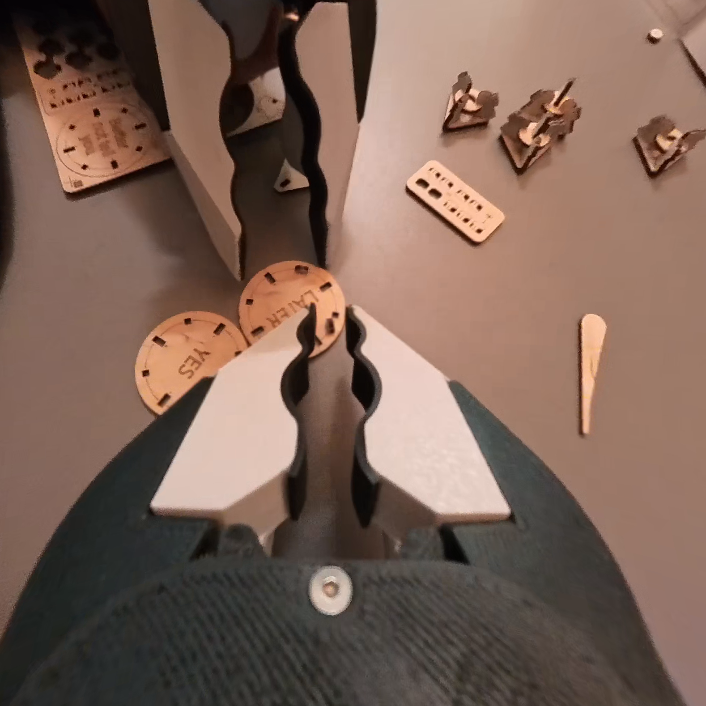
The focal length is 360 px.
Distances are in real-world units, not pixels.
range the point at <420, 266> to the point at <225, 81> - 11.8 cm
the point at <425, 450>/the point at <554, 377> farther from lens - The point at <554, 377>
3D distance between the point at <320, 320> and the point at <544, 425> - 11.6 cm
